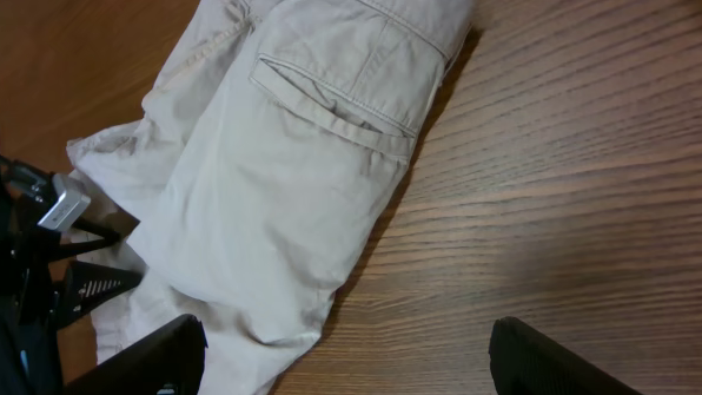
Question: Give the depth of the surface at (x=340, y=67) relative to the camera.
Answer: It's about 243 millimetres away.

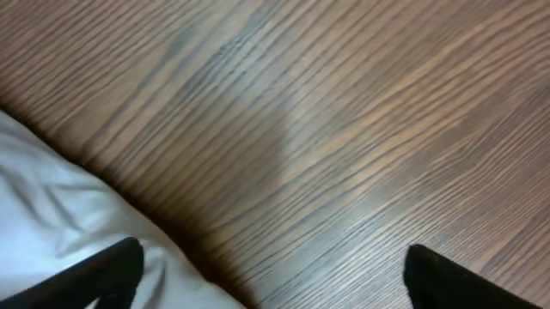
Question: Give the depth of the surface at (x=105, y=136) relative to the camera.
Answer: It's about 192 millimetres away.

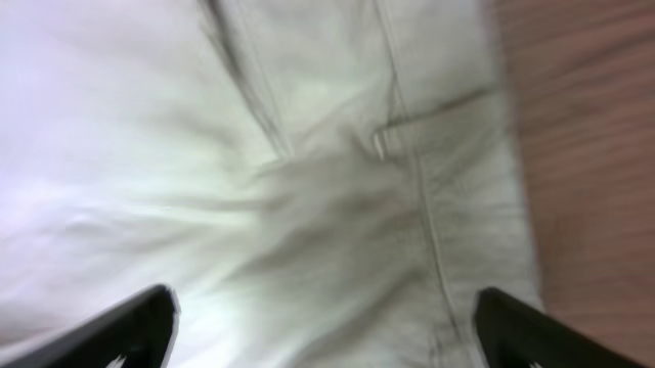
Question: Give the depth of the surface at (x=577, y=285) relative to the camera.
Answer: It's about 147 millimetres away.

